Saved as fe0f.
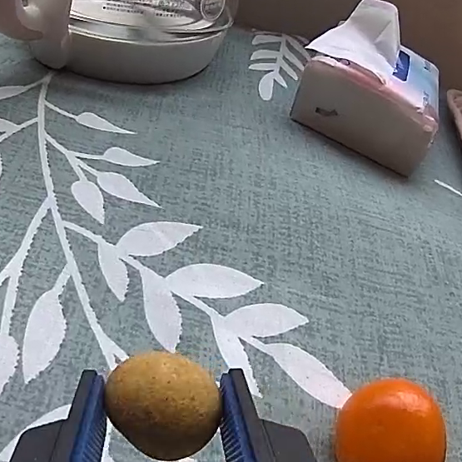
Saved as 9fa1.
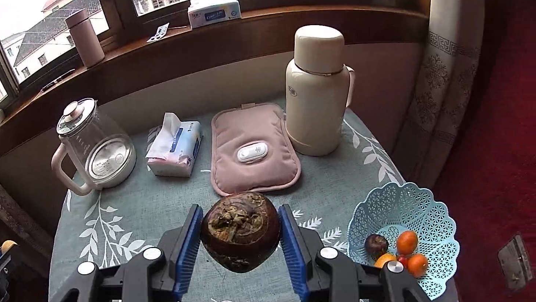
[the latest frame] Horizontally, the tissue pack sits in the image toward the left.
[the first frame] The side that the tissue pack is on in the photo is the right.
